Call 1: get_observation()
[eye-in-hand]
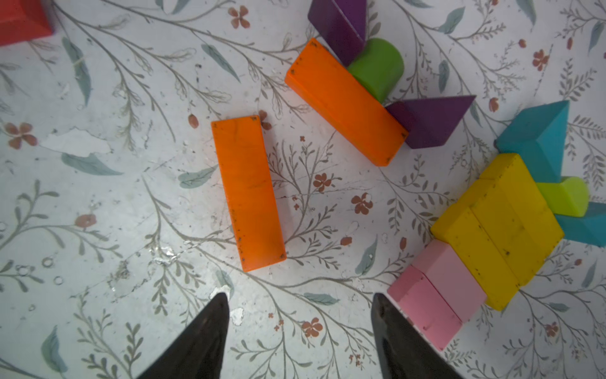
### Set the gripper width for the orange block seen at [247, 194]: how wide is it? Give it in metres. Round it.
0.03

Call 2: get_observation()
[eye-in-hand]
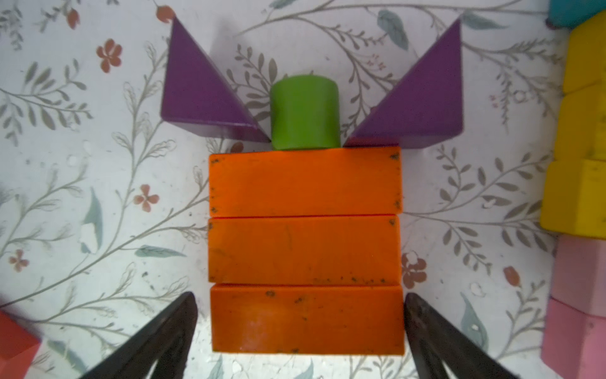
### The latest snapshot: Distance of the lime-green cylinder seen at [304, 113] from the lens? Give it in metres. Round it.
0.10

